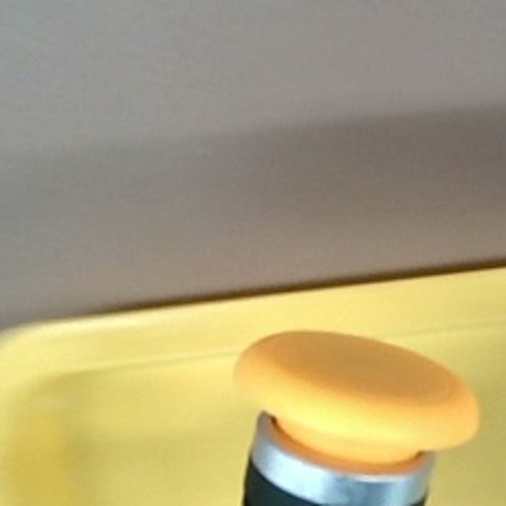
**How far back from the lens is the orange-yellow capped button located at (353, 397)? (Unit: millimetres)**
Roughly 128 mm

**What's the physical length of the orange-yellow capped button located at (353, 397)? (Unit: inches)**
Roughly 1.5 in

